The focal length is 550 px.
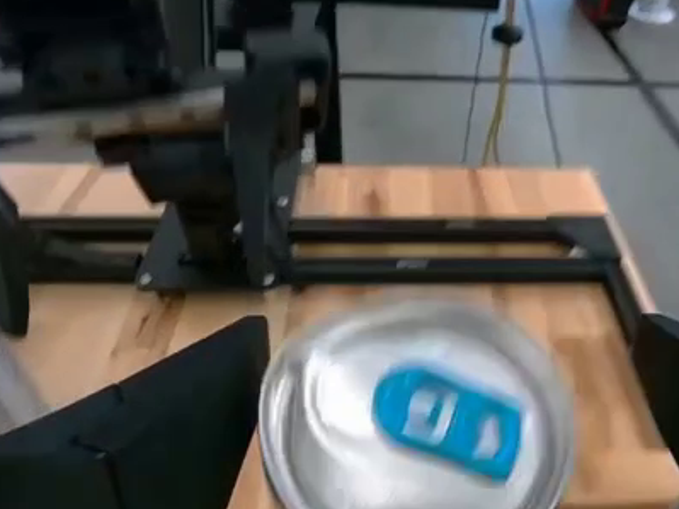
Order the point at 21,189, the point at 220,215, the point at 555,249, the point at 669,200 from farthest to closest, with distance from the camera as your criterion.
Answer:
the point at 669,200
the point at 21,189
the point at 555,249
the point at 220,215

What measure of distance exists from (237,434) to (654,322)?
7.6cm

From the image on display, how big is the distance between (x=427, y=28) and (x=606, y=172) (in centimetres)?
137.5

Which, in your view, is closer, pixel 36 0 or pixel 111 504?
pixel 111 504

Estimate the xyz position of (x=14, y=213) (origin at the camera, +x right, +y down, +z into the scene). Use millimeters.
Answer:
(-127, -16, 234)

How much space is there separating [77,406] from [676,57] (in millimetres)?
3281

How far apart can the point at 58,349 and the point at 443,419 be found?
0.47 m

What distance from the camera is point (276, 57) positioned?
219mm

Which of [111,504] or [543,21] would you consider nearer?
[111,504]

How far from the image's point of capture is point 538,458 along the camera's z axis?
8.5cm

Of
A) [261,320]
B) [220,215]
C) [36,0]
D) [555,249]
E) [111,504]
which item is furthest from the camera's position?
[555,249]

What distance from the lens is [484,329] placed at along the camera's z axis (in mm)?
102

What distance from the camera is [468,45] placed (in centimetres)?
272.7

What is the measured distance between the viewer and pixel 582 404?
0.41m

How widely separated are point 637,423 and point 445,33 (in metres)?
2.77

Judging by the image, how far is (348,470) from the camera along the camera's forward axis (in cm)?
8.6

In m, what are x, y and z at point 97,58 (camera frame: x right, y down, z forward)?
(-0.089, -0.073, 0.215)

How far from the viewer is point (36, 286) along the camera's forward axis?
0.54m

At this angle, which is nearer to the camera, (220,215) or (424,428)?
(424,428)

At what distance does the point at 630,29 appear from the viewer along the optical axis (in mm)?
2867

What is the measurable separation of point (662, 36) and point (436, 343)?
3.44m

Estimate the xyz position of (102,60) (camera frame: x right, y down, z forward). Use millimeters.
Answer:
(-87, -72, 216)

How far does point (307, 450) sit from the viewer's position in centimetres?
8.8
